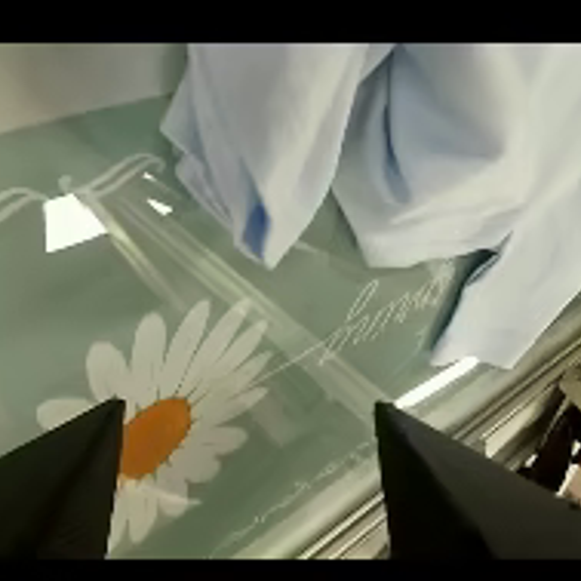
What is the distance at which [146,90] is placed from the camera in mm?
198

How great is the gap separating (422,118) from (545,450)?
1.946 ft

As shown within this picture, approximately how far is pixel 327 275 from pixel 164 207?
4.03 inches

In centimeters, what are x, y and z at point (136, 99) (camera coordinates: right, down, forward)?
(-4.1, -5.1, 19.7)

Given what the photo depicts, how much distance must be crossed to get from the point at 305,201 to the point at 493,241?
17.3 cm

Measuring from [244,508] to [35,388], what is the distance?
176mm

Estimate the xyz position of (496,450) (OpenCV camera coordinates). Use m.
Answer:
(0.176, 0.137, 0.636)

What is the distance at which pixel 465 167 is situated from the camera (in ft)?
0.762

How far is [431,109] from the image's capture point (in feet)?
0.743

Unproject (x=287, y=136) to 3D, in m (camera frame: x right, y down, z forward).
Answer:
(-0.001, -0.040, 0.193)

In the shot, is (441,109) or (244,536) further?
(244,536)

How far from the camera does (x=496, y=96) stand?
21.6 cm

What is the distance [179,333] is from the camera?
259 mm

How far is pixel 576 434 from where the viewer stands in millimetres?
718

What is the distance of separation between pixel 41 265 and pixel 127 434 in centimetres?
8.9

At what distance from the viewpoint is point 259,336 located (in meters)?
0.296

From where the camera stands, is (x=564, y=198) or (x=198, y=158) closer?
(x=198, y=158)

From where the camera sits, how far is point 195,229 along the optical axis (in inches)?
9.38

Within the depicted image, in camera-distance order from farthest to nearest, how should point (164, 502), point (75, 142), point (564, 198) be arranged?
point (564, 198)
point (164, 502)
point (75, 142)

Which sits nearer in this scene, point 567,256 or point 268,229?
point 268,229

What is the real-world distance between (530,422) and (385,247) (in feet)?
1.429

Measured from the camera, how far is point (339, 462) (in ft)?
1.394

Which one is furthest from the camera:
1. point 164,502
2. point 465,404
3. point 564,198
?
point 465,404
